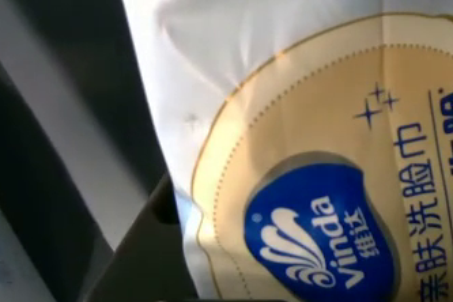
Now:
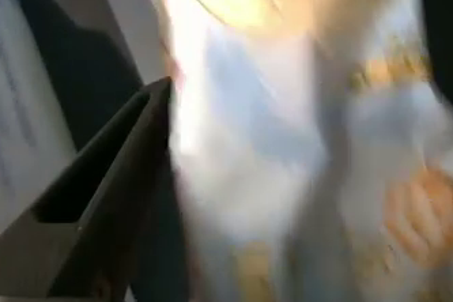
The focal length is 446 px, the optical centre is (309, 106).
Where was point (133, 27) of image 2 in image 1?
[12, 61]
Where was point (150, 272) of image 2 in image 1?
[49, 254]
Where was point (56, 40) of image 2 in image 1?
out of view
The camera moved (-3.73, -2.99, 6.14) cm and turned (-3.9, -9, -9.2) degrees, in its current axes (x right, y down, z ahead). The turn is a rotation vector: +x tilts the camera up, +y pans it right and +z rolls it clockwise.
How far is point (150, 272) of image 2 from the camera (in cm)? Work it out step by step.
In image 1: (49, 254)
Lens distortion: small
Without the rotation = (49, 254) rotated by (3.9, 9, 9.2) degrees = (123, 177)
Disparity in y = 177 - 272 = -95 px
Pixels from centre = 177 - 106 = 71 px
Depth = (focal length × move down - pixels from centre × move ahead) / disparity = (446 × (-2.99) - 71 × 6.14) / (-95) = (-1333.54 - 435.94) / (-95) = -1769.48 / (-95) = 18.6 cm
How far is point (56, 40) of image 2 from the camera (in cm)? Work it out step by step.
In image 1: out of view, so can't triangulate
Estimated depth ≈ 20.4 cm
